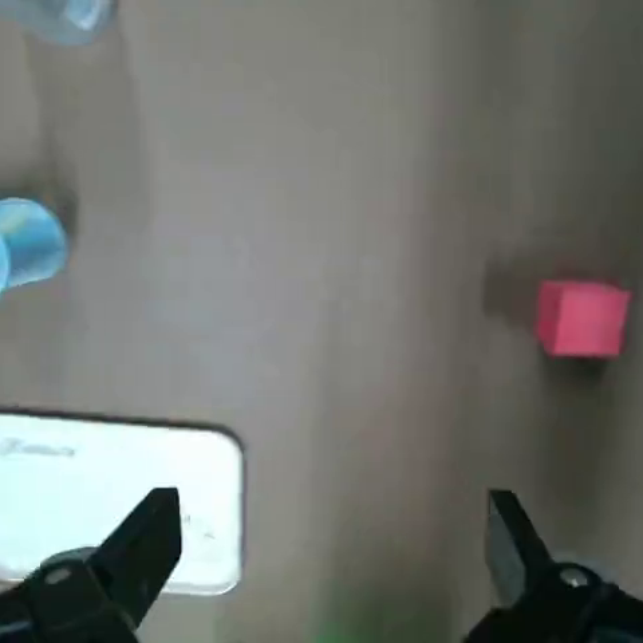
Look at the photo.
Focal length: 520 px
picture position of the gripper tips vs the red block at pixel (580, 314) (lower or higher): Lower
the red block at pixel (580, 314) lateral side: Right
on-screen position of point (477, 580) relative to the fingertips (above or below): Below
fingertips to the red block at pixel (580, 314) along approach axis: 32.4cm
